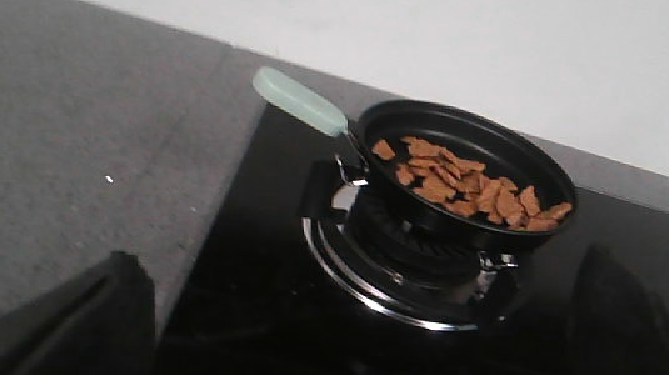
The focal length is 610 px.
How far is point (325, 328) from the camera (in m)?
0.38
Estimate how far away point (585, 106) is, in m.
0.71
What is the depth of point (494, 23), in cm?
65.5
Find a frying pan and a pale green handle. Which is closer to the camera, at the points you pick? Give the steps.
Frying pan: at (472, 136), depth ≈ 50.0 cm
Pale green handle: at (274, 86), depth ≈ 35.8 cm
Depths: 35.8 < 50.0
Closer: pale green handle
